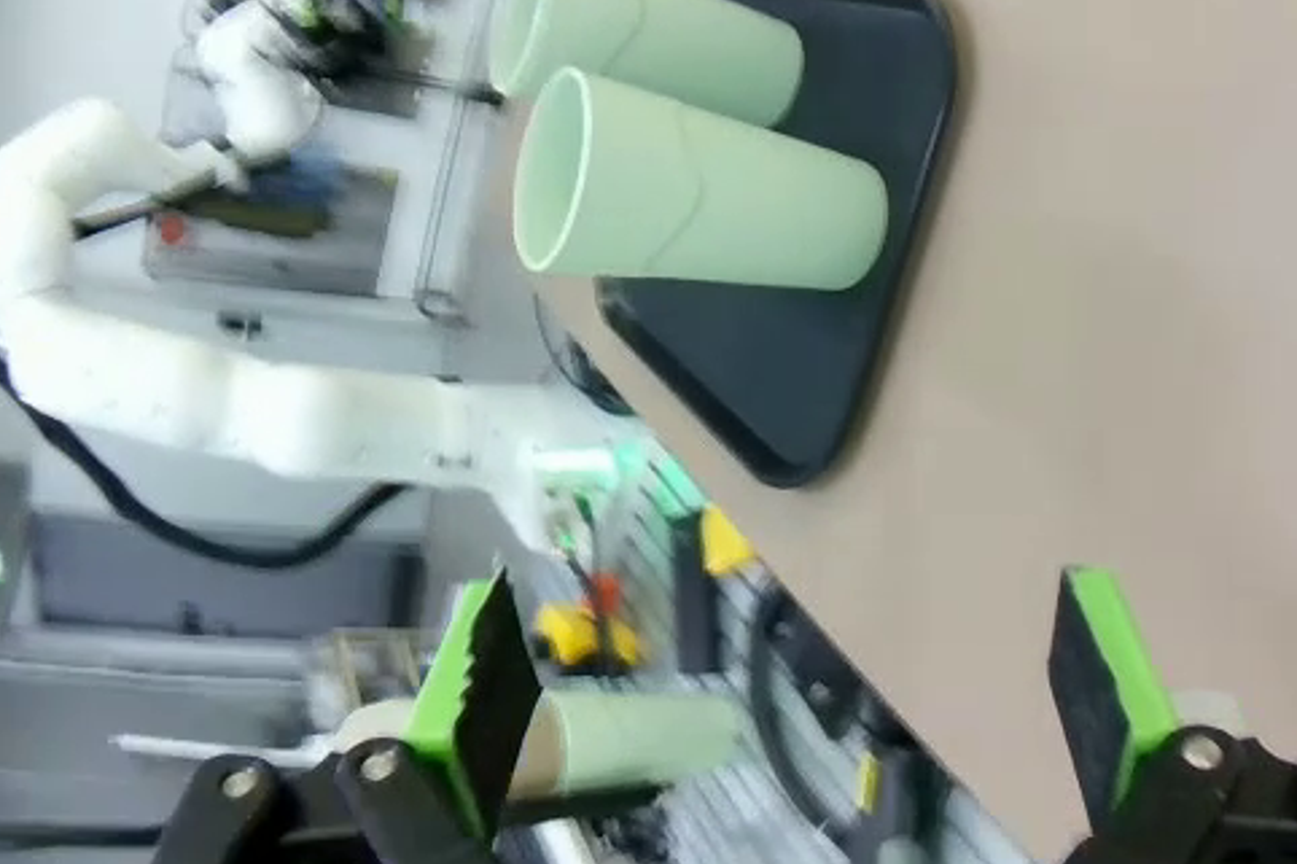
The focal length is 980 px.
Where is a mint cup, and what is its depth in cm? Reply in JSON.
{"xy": [636, 184], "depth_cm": 37.8}
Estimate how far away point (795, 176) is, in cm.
42.9
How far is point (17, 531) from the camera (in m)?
3.47
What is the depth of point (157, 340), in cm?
78.4
